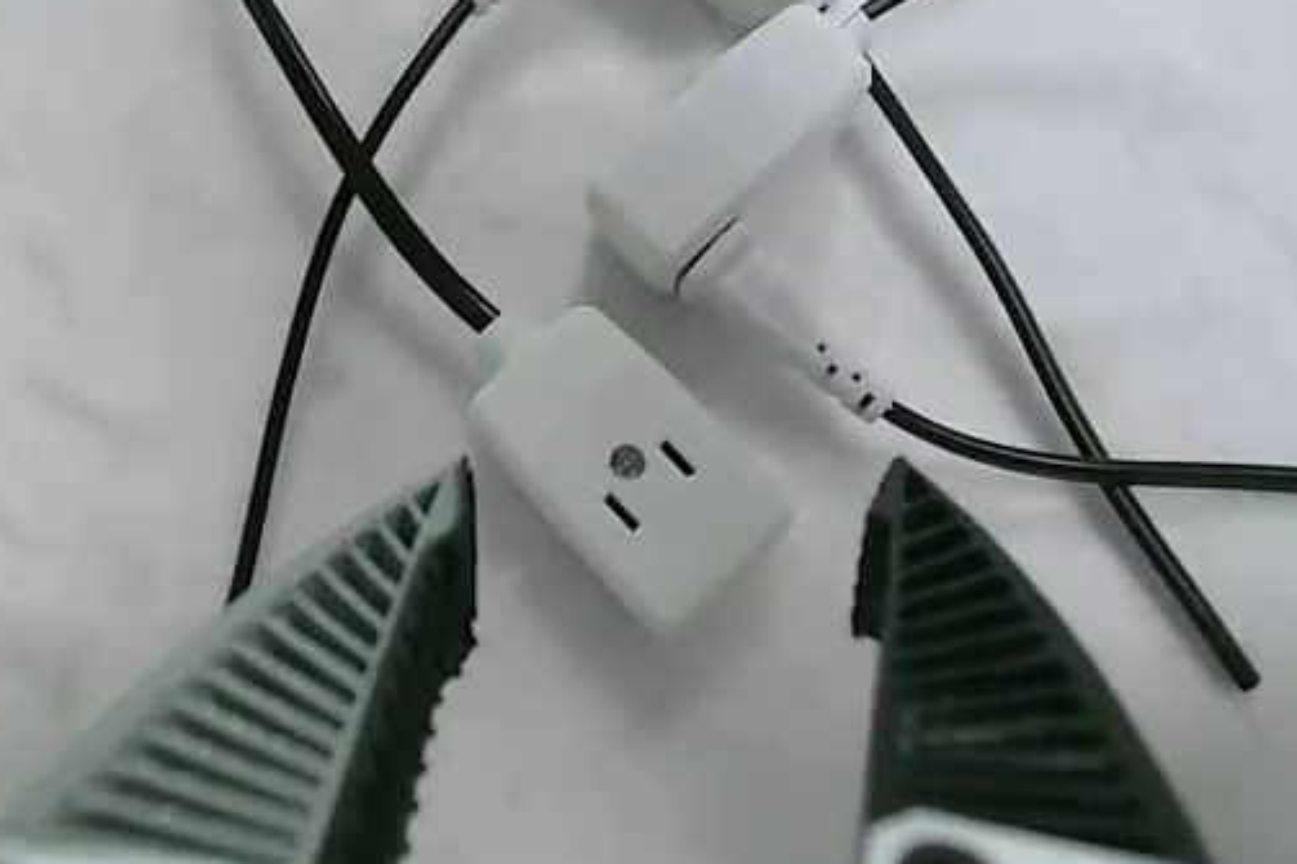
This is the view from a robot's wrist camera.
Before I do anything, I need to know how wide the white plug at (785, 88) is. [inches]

about 0.8 in

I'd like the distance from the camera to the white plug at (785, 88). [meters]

about 0.193 m

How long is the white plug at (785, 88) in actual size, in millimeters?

about 51 mm

